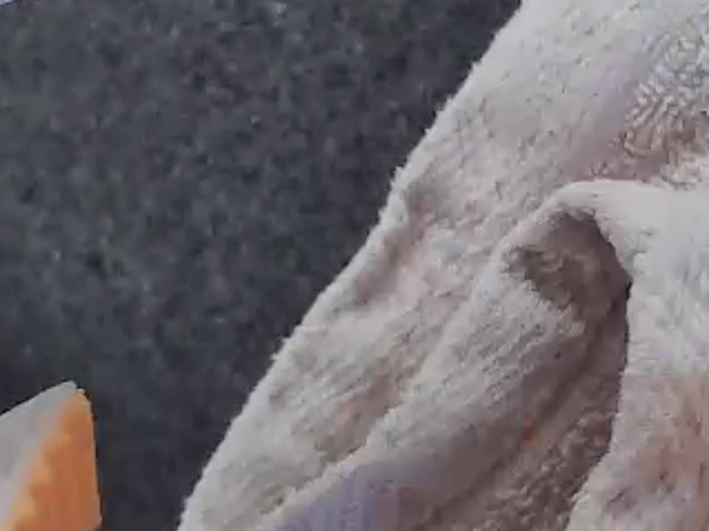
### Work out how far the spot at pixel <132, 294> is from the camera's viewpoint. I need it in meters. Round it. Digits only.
0.24

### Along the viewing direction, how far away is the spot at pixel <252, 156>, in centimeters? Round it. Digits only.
23

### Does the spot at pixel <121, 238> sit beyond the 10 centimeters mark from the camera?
Yes.

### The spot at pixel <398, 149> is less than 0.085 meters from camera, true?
No.

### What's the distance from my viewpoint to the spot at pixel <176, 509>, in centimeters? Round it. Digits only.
22

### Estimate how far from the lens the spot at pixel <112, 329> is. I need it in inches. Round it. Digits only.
9

